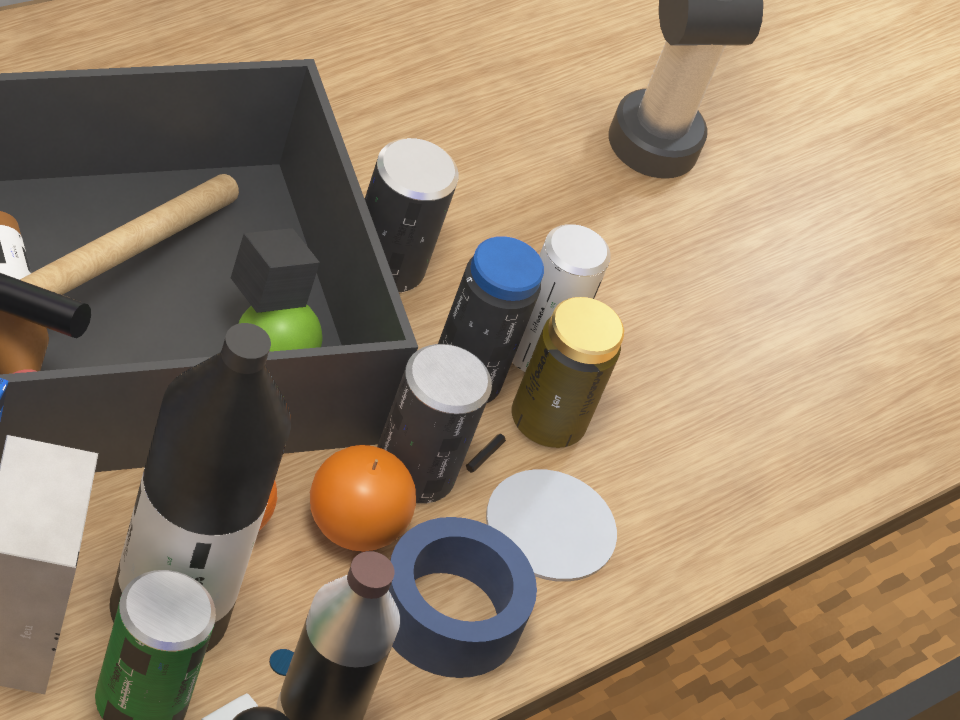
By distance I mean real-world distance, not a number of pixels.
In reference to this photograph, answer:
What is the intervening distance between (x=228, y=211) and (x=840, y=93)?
0.616 m

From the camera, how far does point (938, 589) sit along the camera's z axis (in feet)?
11.227

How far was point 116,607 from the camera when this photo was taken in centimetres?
211.0

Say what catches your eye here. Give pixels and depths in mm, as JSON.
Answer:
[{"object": "bottle", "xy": [209, 473], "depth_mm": 1948}]

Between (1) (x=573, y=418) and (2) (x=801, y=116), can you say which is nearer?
(1) (x=573, y=418)

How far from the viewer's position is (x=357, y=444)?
2279 mm

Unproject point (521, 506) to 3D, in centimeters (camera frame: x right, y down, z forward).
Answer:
(3.2, 11.4, 227.9)

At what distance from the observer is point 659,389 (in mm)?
2397

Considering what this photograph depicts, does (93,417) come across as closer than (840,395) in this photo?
Yes

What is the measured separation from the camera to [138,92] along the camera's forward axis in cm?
232.6

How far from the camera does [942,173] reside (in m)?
2.647

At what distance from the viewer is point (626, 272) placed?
2471mm

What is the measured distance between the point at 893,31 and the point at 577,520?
0.712 metres

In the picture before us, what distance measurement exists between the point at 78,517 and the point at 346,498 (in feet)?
0.832

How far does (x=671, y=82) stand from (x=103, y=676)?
764 millimetres

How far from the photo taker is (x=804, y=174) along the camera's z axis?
2.601 metres

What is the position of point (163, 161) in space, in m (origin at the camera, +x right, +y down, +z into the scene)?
(-0.258, -0.162, 2.401)

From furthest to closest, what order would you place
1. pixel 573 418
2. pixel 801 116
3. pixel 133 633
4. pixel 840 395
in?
1. pixel 801 116
2. pixel 840 395
3. pixel 573 418
4. pixel 133 633
